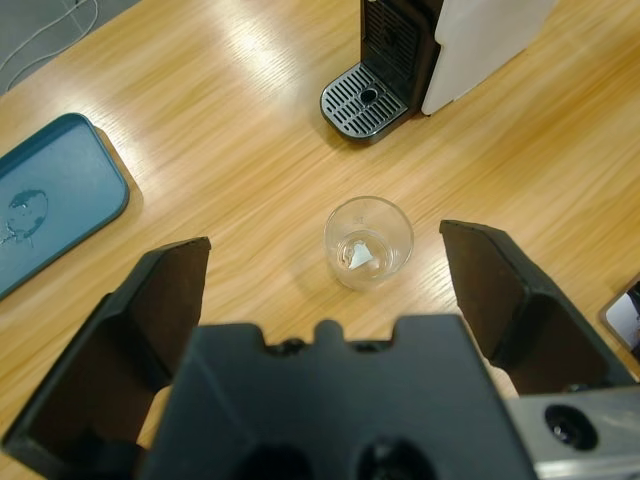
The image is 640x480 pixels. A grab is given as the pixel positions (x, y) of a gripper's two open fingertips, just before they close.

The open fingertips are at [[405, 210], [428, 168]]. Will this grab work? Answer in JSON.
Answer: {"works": false, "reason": "misses"}

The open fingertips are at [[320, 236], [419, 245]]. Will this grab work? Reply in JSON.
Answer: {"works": true}

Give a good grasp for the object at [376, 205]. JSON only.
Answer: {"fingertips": [[355, 184], [371, 235]]}

